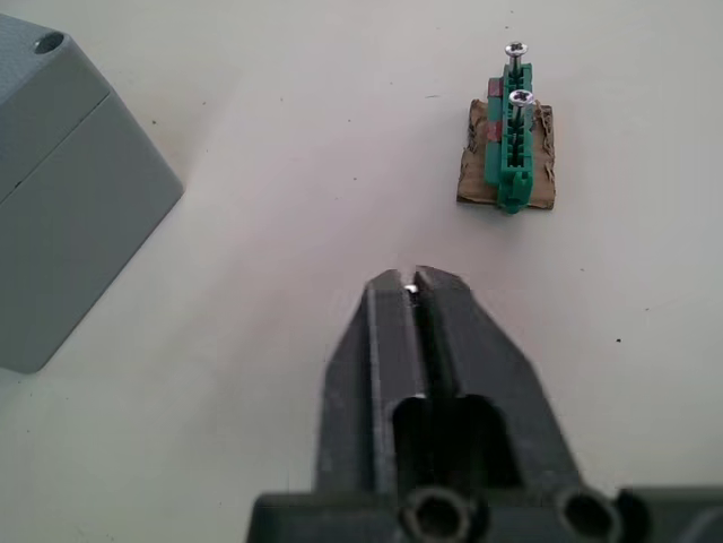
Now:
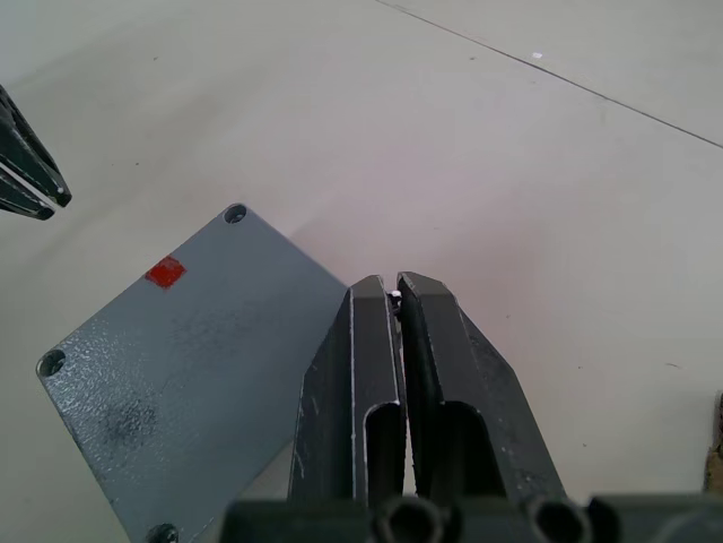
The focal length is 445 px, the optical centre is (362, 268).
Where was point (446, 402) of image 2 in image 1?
on the gripper
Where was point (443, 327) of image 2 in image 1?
on the gripper
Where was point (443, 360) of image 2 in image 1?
on the gripper
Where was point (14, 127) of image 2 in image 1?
out of view
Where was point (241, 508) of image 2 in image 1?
on the gripper
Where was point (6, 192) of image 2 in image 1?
out of view
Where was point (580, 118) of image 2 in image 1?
out of view
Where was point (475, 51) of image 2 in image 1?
out of view
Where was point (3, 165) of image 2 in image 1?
out of view
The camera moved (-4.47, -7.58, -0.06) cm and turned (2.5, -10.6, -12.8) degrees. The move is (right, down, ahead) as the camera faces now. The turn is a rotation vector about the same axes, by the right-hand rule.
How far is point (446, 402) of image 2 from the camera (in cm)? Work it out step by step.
Match in image 1: it moves with the camera, so can't triangulate
Depth by eye ≈ 6.1 cm
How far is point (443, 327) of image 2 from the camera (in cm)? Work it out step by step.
Match in image 1: it moves with the camera, so can't triangulate
Depth by eye ≈ 7.2 cm
